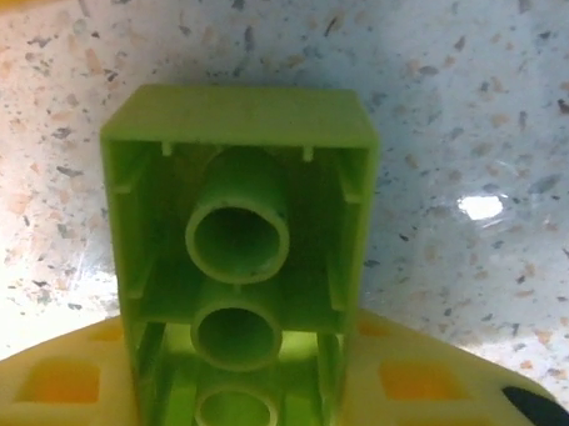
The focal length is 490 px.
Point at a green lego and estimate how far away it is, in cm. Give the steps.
Pixel: (239, 189)
Edge pixels: (116, 265), (360, 270)
Size in pixels = √((360 − 116)² + (270 − 265)²) = 244 px
Real size ≈ 3.2 cm
Distance from the camera = focal length × real size / size in pixels = 490 × 3.2 / 244 = 6.4 cm
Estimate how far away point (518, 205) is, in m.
0.08
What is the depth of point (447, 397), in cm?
6.5
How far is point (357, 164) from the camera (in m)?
0.06
